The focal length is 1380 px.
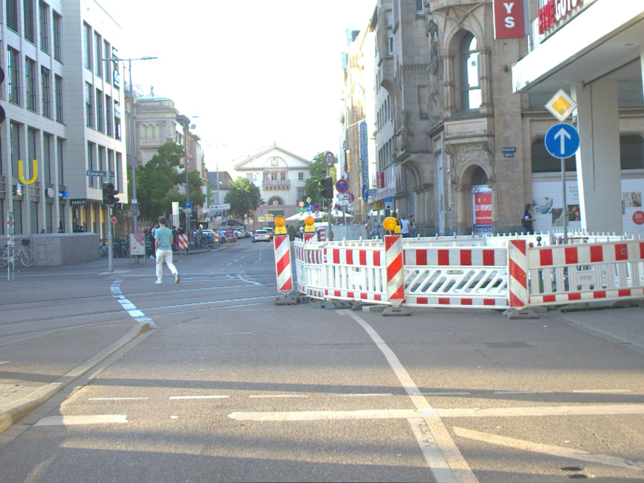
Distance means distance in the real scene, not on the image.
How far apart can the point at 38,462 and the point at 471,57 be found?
45.2 metres

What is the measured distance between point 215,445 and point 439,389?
335 centimetres

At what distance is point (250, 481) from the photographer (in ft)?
26.6

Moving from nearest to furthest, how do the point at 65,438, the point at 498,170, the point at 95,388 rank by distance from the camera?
the point at 65,438 < the point at 95,388 < the point at 498,170

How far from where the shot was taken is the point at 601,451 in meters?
8.97

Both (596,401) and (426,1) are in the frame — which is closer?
(596,401)

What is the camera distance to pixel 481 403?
1121cm

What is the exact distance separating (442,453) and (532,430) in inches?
44.6

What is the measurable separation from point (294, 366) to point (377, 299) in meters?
8.49

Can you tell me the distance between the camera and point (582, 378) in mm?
12967

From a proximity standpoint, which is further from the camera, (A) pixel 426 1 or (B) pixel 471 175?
(A) pixel 426 1

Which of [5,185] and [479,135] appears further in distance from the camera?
[5,185]

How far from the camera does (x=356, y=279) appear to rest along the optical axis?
23.3 m

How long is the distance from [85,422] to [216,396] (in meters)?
1.87

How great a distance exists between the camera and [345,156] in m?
48.6

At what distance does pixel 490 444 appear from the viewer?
30.6 ft

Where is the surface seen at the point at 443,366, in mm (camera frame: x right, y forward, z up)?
(1245, 14107, -1271)

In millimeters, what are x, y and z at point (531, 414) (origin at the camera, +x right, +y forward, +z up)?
(1608, 10580, -1318)

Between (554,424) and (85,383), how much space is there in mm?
4952

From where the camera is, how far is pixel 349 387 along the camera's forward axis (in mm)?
12378

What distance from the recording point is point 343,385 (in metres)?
12.6

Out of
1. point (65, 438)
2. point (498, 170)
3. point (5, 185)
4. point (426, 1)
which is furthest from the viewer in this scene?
point (5, 185)

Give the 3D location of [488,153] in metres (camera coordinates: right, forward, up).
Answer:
(6.23, 51.81, 3.30)
